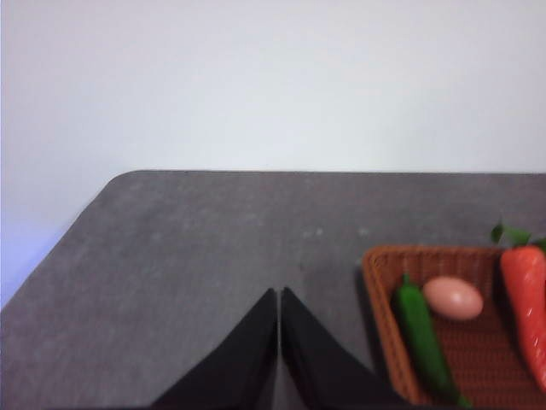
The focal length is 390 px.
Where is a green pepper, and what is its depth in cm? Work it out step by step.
Position in the image: (421, 333)
Endpoints: (408, 352), (438, 340)
Size in the image = sqrt((438 - 408)^2 + (352 - 340)^2) = 32 px
Actual size ≈ 3.1 cm
Distance = focal length * actual size / size in the image = 390 * 3.1 / 32 = 37.8 cm
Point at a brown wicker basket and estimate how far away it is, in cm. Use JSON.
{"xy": [380, 316], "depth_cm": 36.1}
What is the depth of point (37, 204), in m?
0.810
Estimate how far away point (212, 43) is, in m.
0.679
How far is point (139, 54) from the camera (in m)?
0.683
